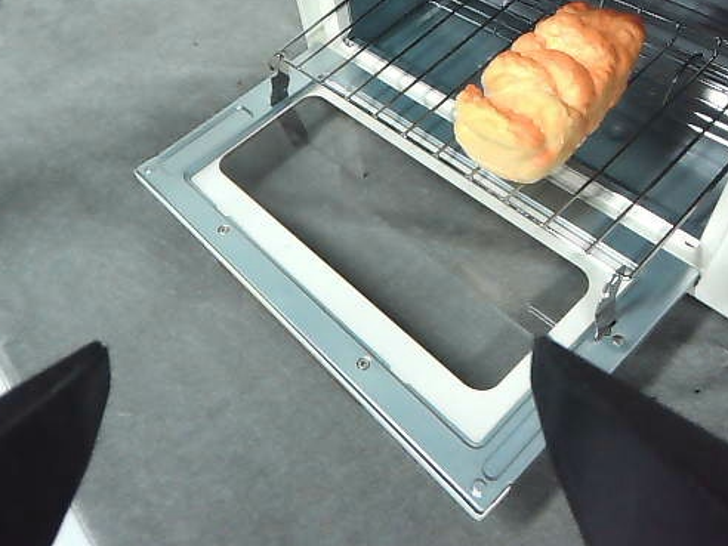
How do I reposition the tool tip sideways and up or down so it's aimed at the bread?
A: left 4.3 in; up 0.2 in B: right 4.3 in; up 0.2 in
B
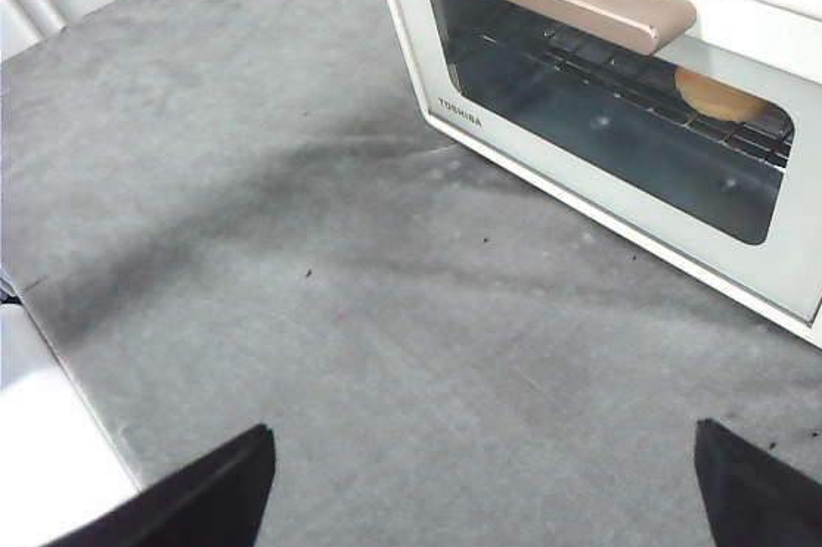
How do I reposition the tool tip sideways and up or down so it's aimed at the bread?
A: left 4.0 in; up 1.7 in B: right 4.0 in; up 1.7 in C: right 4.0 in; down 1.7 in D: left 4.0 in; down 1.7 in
B
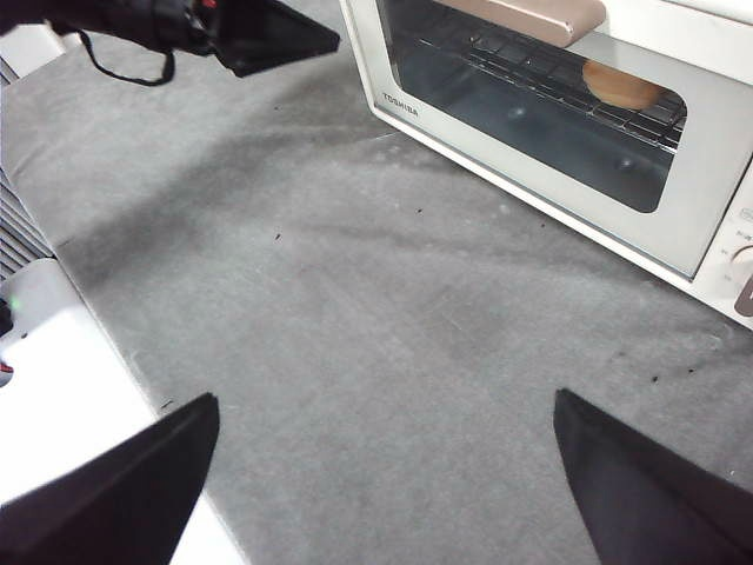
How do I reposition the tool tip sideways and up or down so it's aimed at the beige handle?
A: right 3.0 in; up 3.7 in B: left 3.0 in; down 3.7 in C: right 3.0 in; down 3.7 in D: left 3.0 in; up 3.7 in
A
